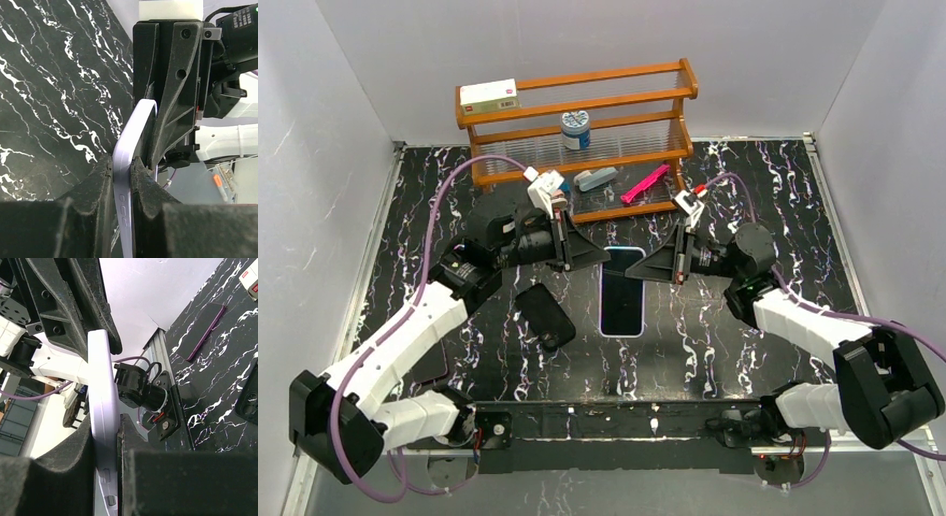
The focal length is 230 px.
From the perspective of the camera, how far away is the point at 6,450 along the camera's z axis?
88.63 inches

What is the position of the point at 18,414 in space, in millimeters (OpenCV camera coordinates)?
(-1200, 295, 2478)

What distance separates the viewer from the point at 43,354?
1.695 feet

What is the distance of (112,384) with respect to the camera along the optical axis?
10.6 cm

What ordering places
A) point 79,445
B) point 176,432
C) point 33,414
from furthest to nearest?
point 33,414 > point 176,432 > point 79,445

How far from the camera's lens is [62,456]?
0.076 metres

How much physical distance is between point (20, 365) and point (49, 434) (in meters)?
2.137

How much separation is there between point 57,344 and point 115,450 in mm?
139

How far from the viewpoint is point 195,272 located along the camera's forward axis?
674 mm

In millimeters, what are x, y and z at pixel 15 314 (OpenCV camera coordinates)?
(-155, -100, 313)

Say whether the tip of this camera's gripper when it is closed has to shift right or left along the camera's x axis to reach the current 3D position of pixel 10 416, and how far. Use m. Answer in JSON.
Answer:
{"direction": "left", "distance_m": 1.250}

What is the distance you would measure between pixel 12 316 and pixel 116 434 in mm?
293

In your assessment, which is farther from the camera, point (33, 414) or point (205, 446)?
point (33, 414)

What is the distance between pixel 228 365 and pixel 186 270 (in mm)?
373

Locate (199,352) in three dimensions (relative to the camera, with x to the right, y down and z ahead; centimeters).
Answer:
(16.2, -8.0, 54.2)

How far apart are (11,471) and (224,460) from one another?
0.030 meters

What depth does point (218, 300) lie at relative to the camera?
560 millimetres

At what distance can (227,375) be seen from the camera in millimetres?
434

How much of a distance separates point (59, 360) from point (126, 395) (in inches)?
6.63

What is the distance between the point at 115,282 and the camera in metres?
0.692

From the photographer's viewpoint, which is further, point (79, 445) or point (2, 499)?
point (79, 445)

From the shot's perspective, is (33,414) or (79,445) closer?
(79,445)

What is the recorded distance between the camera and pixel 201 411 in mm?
456

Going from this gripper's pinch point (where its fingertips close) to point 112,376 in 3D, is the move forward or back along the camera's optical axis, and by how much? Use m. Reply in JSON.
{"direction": "back", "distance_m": 0.040}

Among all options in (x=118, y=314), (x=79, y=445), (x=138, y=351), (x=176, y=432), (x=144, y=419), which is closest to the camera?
(x=79, y=445)

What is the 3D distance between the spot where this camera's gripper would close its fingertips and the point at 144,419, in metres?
0.506

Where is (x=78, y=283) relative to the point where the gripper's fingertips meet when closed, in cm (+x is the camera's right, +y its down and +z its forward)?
(-2.3, -9.2, 1.5)
